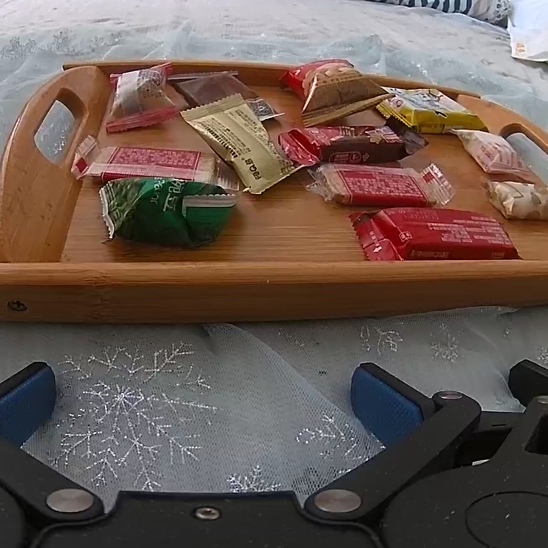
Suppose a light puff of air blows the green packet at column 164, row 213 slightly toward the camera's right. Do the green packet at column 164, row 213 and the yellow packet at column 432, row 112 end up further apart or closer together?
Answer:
Closer together.
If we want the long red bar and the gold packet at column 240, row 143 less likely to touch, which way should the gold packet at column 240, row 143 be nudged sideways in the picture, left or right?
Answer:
Left.
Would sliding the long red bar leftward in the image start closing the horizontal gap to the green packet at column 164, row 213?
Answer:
Yes.
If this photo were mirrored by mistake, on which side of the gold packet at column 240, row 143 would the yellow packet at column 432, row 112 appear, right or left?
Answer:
Left.
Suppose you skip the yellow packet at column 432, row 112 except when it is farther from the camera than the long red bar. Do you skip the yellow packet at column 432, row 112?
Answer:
No.
